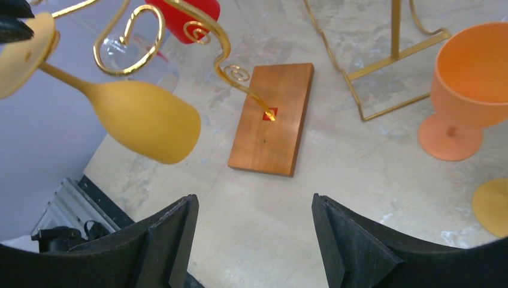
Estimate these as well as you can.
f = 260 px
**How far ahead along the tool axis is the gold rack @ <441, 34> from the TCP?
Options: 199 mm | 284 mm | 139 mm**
284 mm

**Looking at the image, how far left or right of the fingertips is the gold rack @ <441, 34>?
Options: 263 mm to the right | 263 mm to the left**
263 mm to the right

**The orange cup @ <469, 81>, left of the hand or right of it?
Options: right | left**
right

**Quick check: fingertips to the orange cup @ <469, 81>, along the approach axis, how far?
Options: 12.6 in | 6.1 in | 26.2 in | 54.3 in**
6.1 in

